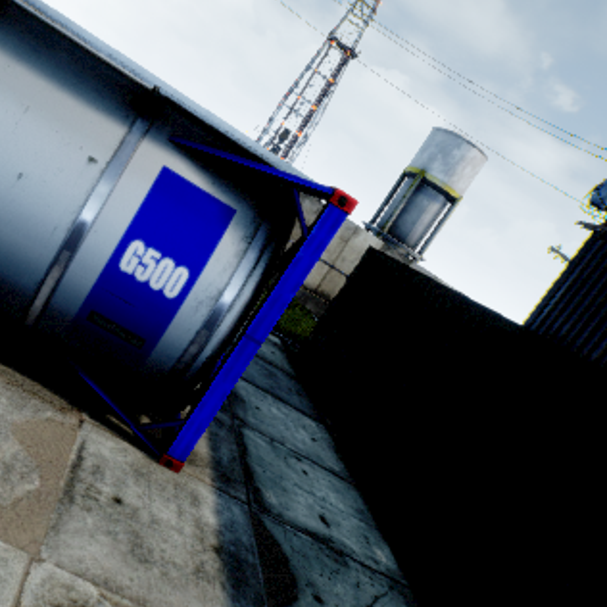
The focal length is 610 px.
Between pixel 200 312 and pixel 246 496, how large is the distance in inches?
82.5

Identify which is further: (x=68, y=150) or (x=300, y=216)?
(x=300, y=216)

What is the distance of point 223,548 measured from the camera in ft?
16.7

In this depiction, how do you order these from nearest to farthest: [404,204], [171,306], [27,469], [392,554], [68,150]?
1. [27,469]
2. [68,150]
3. [171,306]
4. [392,554]
5. [404,204]

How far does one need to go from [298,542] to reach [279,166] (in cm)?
368

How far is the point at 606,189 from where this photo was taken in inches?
793

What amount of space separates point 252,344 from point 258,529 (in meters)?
1.77

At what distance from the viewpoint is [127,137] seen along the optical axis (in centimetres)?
512

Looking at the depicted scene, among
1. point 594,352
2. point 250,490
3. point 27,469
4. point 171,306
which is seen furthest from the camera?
point 594,352

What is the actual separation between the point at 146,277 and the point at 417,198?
3852 cm

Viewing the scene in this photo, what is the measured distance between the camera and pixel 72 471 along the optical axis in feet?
15.3

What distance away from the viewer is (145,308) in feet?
17.5

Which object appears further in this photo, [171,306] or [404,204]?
[404,204]

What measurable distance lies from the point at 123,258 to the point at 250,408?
13.9 ft

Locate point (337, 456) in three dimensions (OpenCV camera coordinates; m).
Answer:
(0.44, 2.29, 9.36)

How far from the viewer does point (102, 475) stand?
4904 mm

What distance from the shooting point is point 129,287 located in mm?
5243

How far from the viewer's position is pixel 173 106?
5689 mm

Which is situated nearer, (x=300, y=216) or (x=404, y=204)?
(x=300, y=216)

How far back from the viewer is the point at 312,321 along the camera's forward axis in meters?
19.4

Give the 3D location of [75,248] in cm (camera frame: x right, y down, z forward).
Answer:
(-197, -47, 506)

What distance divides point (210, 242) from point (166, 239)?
39 cm

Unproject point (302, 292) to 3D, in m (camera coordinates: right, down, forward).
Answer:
(-0.19, -0.40, 23.22)
